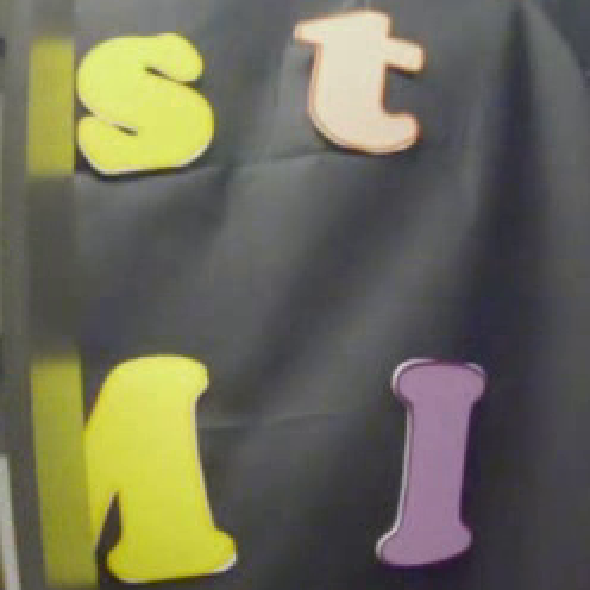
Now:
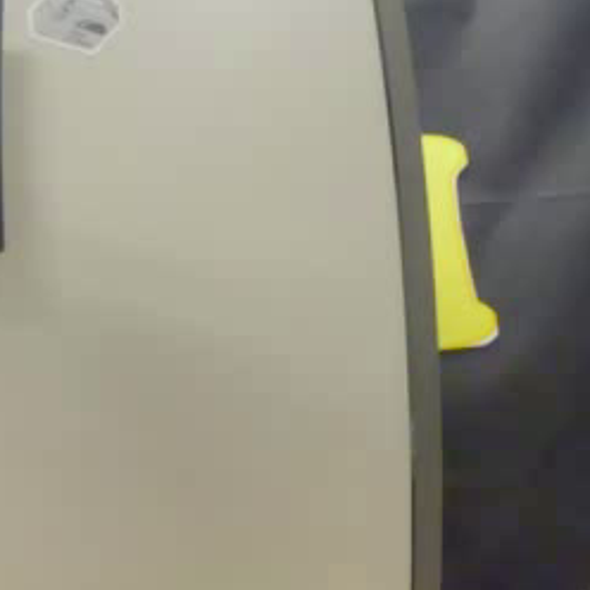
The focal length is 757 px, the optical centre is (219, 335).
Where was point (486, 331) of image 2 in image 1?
[223, 558]
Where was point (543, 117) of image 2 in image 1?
[291, 331]
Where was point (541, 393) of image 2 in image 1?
out of view
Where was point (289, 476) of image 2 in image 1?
out of view
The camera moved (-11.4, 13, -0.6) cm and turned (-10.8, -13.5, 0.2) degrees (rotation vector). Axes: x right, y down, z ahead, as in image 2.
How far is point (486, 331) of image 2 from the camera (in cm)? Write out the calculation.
Same point in image 1: (223, 558)
Lens distortion: too large to triangulate
Depth by eye ≈ 84.6 cm
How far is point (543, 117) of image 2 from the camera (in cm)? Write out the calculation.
Same point in image 1: (291, 331)
Lens distortion: too large to triangulate
Depth by eye ≈ 82.5 cm
